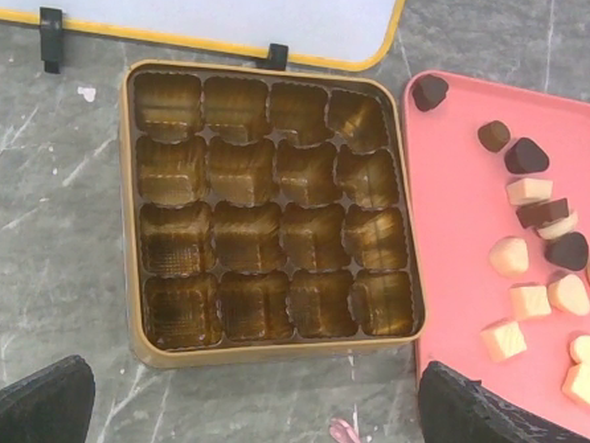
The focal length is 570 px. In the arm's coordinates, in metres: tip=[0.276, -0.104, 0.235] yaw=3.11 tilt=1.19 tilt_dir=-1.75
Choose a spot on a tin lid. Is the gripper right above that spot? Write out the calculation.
Tin lid: at (330, 19)
Spot straight below the gripper: (143, 420)
Error right in the image ≈ 0.100 m
Error up in the image ≈ 0.274 m
Image right, in the arm's axes = (cos(yaw), sin(yaw)) = (cos(3.11), sin(3.11)) = (-1.000, 0.032)
Image up, in the arm's axes = (-sin(yaw), cos(yaw)) = (-0.032, -1.000)
Move = error right × image right + error up × image up = 0.100 × (-1.000, 0.032) + 0.274 × (-0.032, -1.000) = (-0.109, -0.271) m
Target = tip + move = (0.276, -0.104) + (-0.109, -0.271) = (0.167, -0.375) m
Distance to move = √((-0.109)² + (-0.271)²) = 0.292 m
Lined up (within 0.02 m)? 0.292 ≥ 0.02, so no
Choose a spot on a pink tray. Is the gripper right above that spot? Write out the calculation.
Pink tray: at (462, 214)
Spot straight below the gripper: (143, 420)
Error right in the image ≈ 0.235 m
Error up in the image ≈ 0.167 m
Image right, in the arm's axes = (cos(yaw), sin(yaw)) = (cos(3.11), sin(3.11)) = (-1.000, 0.032)
Image up, in the arm's axes = (-sin(yaw), cos(yaw)) = (-0.032, -1.000)
Move = error right × image right + error up × image up = 0.235 × (-1.000, 0.032) + 0.167 × (-0.032, -1.000) = (-0.240, -0.159) m
Target = tip + move = (0.276, -0.104) + (-0.240, -0.159) = (0.036, -0.263) m
Distance to move = √((-0.240)² + (-0.159)²) = 0.288 m
Lined up (within 0.02 m)? 0.288 ≥ 0.02, so no
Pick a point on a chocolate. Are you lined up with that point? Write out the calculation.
Chocolate: at (568, 250)
Spot straight below the gripper: (143, 420)
Error right in the image ≈ 0.320 m
Error up in the image ≈ 0.141 m
Image right, in the arm's axes = (cos(yaw), sin(yaw)) = (cos(3.11), sin(3.11)) = (-1.000, 0.032)
Image up, in the arm's axes = (-sin(yaw), cos(yaw)) = (-0.032, -1.000)
Move = error right × image right + error up × image up = 0.320 × (-1.000, 0.032) + 0.141 × (-0.032, -1.000) = (-0.325, -0.131) m
Target = tip + move = (0.276, -0.104) + (-0.325, -0.131) = (-0.049, -0.235) m
Distance to move = √((-0.325)² + (-0.131)²) = 0.350 m
Lined up (within 0.02 m)? 0.350 ≥ 0.02, so no
